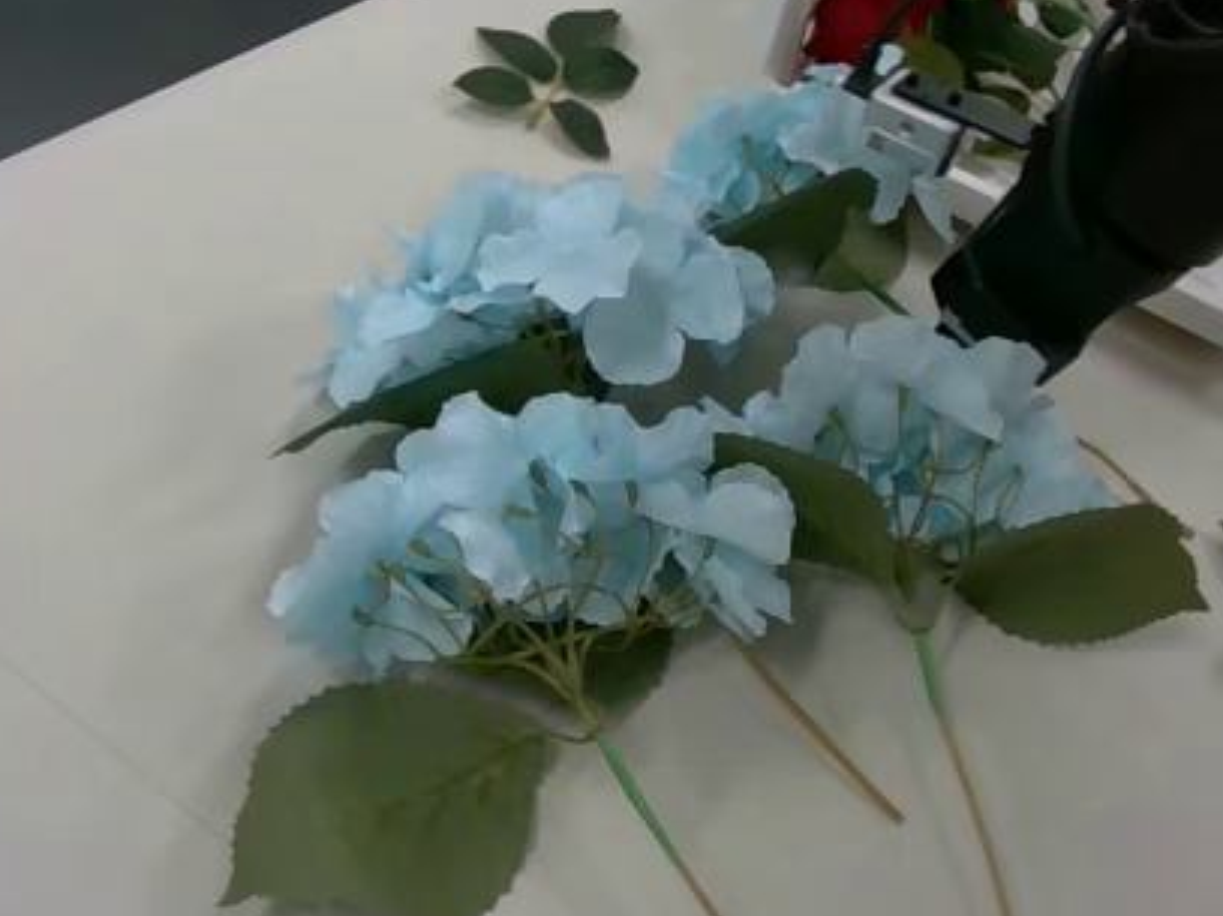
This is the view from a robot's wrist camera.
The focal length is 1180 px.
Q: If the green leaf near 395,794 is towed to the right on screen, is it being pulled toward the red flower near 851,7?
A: yes
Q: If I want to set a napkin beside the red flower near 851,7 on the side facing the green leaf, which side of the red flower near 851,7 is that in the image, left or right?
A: left
